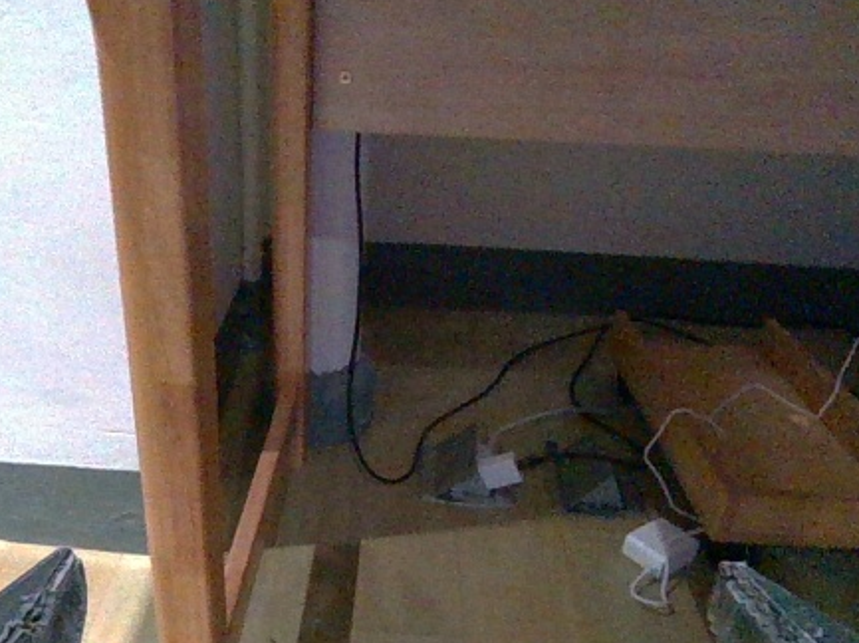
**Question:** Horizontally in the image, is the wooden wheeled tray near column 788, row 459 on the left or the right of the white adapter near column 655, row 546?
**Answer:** Right

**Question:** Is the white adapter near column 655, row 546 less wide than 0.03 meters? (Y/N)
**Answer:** N

